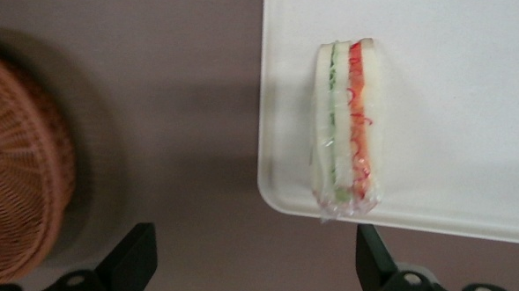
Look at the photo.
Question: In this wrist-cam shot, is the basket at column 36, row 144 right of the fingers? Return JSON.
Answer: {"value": false}

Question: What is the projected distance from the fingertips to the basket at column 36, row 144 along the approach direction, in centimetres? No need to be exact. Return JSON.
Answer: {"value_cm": 16}

